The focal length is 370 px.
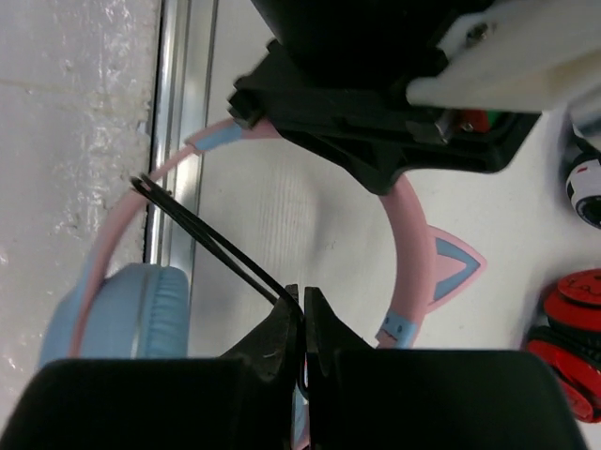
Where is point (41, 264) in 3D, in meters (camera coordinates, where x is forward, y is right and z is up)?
(0.267, -0.193, -0.027)

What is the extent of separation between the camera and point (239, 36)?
279 mm

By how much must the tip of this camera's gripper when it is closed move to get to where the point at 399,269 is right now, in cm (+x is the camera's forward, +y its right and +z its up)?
(6.4, 5.6, -0.1)

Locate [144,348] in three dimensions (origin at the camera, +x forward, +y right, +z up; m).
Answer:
(0.158, -0.069, -0.052)

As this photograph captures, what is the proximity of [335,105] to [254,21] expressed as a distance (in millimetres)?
221

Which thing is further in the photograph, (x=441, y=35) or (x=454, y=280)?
(x=454, y=280)

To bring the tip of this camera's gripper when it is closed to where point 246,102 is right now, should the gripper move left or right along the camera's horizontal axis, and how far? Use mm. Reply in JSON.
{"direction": "left", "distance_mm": 19}

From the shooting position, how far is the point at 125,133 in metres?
0.267

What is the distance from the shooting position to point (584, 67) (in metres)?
0.060

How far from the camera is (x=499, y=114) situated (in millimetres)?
80

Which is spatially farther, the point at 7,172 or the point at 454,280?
the point at 7,172

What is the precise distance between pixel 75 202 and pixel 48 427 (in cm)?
28.1

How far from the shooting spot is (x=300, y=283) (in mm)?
324

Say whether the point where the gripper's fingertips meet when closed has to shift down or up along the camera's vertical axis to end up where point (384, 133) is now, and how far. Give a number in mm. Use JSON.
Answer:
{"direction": "up", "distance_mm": 51}

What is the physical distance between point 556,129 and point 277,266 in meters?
0.305

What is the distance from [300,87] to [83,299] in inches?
5.38

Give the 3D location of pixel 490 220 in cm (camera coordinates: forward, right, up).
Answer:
(36.1, 18.2, 0.7)

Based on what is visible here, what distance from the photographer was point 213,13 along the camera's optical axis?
0.892 ft

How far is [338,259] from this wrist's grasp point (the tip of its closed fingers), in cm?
18.3

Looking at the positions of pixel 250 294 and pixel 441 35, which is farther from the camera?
pixel 250 294

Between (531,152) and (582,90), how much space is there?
35.0cm

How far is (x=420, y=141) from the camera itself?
9.1cm

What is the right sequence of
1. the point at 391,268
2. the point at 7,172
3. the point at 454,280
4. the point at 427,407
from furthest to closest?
the point at 391,268 → the point at 7,172 → the point at 454,280 → the point at 427,407

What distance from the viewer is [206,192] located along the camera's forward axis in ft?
0.959

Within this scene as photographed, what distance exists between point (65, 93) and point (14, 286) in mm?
144

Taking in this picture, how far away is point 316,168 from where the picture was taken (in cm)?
31.0

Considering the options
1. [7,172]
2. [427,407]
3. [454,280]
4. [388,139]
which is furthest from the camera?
[7,172]
